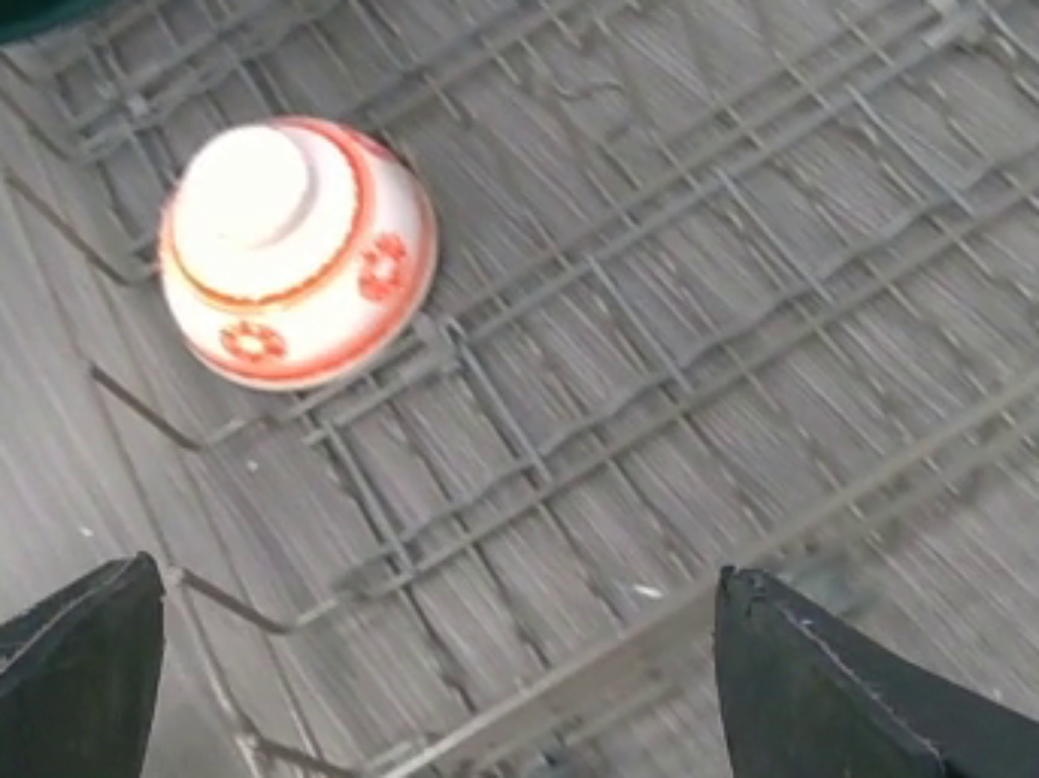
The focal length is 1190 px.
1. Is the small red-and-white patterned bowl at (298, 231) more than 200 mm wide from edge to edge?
no
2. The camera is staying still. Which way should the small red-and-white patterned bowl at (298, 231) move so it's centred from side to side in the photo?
right
